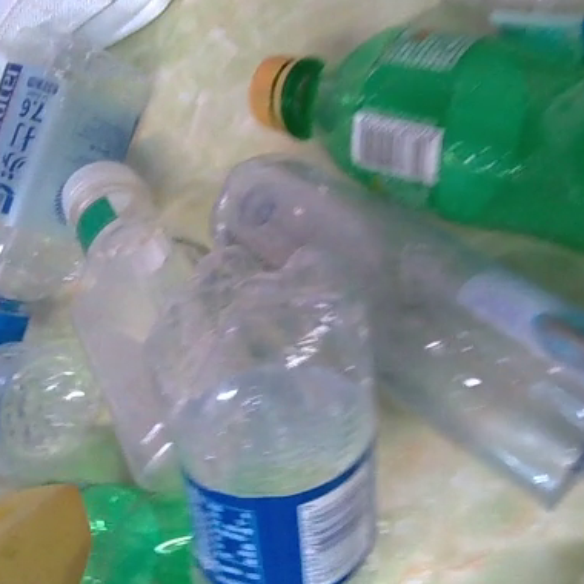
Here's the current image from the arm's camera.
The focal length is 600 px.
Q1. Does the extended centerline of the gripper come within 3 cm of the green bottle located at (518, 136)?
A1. No.

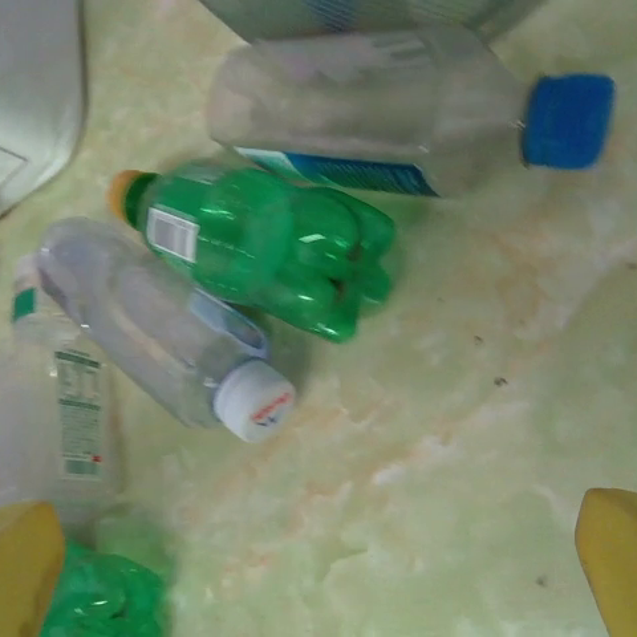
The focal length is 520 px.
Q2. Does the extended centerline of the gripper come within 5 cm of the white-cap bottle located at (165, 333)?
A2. No.

